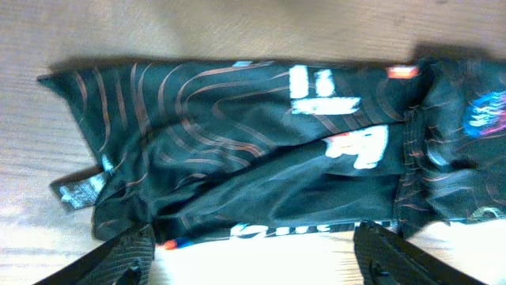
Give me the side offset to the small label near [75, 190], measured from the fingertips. It's 14.6 cm left.
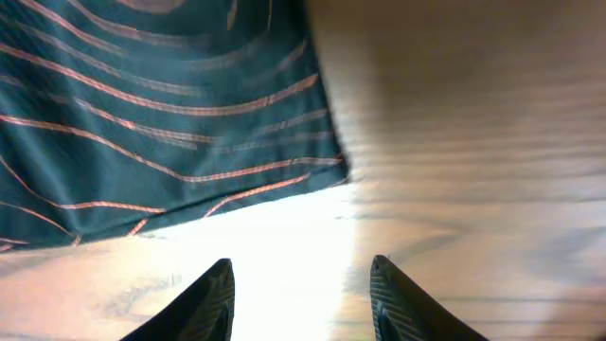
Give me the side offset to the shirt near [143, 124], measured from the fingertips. It's 6.0 cm left.
